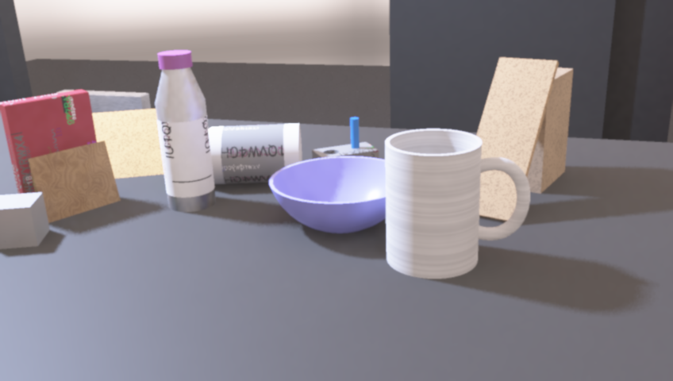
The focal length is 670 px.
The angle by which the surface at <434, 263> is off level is 90 deg.
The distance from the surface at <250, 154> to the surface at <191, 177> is 73 millimetres.
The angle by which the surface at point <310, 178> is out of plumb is 29 deg.
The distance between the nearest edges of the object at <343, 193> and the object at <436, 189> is 9 millimetres.
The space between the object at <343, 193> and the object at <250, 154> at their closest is 36 millimetres.
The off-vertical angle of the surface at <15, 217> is 0 deg.
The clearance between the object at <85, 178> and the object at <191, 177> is 55 millimetres.
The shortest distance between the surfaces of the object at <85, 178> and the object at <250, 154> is 60 millimetres.
